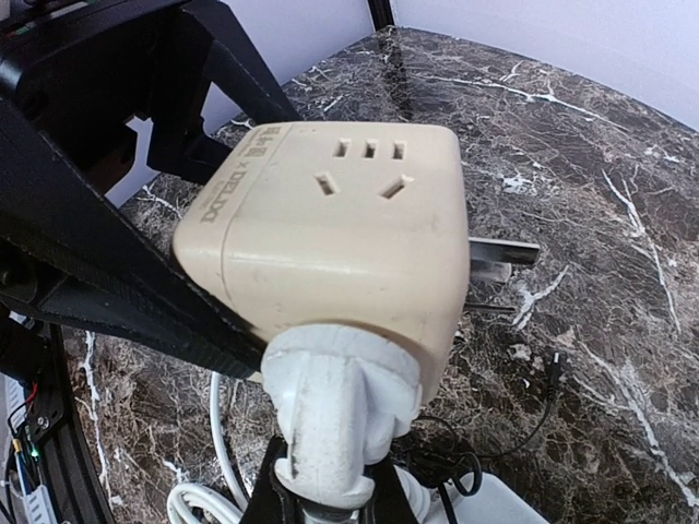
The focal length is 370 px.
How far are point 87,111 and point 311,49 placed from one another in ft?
1.99

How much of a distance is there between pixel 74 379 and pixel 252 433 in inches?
9.06

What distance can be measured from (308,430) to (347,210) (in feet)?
0.13

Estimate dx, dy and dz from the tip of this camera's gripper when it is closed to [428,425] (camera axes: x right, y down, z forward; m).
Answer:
(0.057, 0.052, 0.126)

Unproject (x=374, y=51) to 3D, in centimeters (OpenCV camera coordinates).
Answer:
(5.5, -33.5, 53.0)

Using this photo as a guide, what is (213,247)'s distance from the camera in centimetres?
6.5

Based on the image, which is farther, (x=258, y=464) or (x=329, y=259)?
(x=258, y=464)

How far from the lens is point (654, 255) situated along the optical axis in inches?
9.05

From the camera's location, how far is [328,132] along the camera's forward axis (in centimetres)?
8.7

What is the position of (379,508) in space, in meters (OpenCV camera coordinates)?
(0.008, 0.047, 0.060)

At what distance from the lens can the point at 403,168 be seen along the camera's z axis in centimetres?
7.5

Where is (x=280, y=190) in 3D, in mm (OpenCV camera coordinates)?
(-12, -14, 72)

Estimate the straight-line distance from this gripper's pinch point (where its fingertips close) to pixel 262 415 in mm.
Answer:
177

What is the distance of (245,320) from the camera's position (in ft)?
0.24

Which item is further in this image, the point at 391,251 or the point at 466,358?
the point at 466,358

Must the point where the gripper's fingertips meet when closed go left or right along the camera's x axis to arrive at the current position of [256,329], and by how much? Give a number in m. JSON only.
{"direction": "left", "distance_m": 0.017}

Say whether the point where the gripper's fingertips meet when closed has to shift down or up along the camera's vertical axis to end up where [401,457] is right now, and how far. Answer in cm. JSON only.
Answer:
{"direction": "down", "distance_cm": 7.1}

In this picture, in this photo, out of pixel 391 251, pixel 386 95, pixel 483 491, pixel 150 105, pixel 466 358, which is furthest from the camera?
pixel 386 95

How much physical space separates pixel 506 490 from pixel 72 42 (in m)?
0.14

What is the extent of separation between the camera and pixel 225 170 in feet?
0.26

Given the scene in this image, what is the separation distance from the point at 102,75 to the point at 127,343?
314 mm

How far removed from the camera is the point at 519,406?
8.21 inches

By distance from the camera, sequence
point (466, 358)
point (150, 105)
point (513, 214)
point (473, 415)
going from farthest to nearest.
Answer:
point (513, 214) → point (466, 358) → point (473, 415) → point (150, 105)

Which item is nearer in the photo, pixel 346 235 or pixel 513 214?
pixel 346 235

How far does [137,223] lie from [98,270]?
43.9 cm

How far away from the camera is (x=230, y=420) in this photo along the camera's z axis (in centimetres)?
25.4

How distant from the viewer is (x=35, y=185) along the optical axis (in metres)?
0.05
